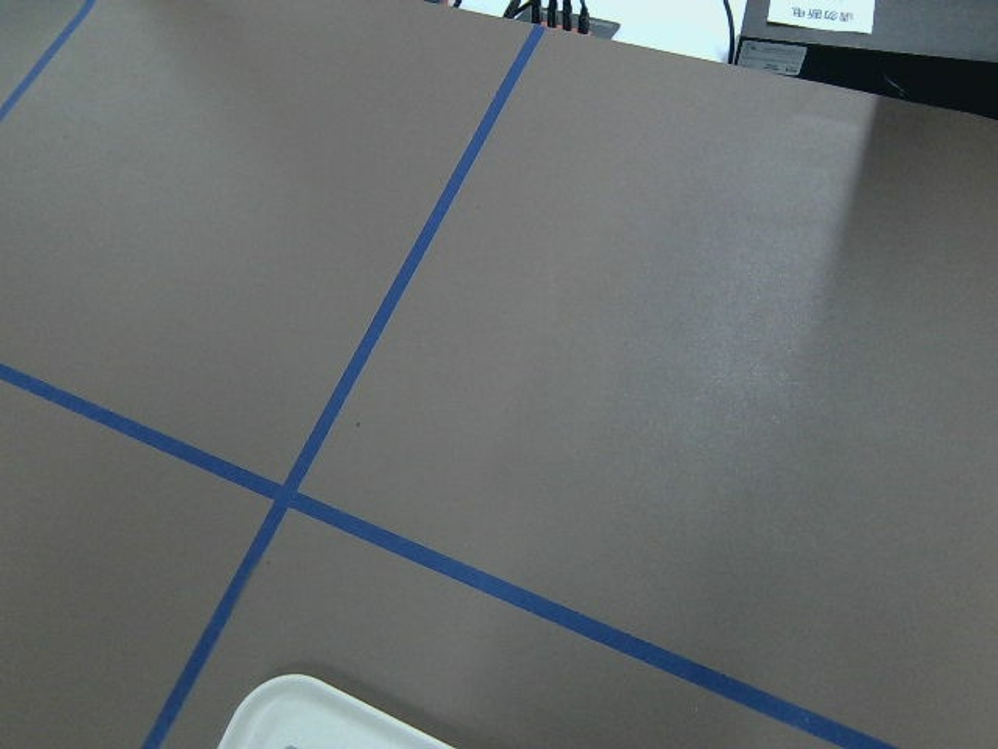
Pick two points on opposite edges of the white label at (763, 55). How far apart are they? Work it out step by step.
True size: about 4.9 cm
Edges: (740, 53), (802, 61)
Size in pixels = sqrt((802 - 740)^2 + (61 - 53)^2) = 63 px
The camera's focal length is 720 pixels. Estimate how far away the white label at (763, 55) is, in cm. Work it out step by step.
Depth = focal length * true size / size in pixels = 720 * 4.9 / 63 = 56.0 cm
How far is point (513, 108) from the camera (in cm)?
53.1
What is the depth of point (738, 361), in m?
0.433
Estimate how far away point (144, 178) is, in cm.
55.0
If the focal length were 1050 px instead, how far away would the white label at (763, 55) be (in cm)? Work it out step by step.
Depth = focal length * true size / size in pixels = 1050 * 4.9 / 63 = 81.7 cm
